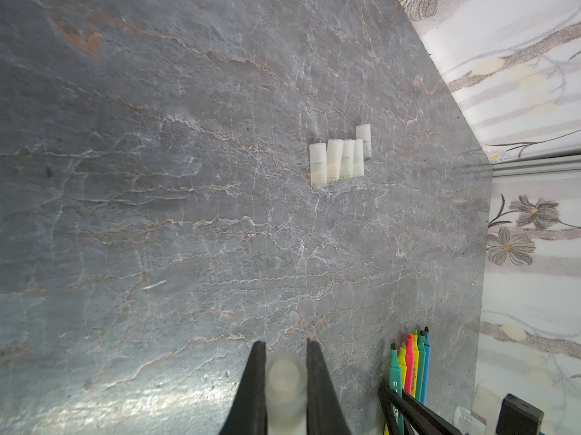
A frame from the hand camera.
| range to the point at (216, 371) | 17 centimeters. |
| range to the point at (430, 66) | 40 centimeters. |
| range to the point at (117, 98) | 13 centimeters. |
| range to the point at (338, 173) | 23 centimeters. |
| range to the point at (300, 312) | 22 centimeters. |
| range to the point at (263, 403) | 6 centimeters. |
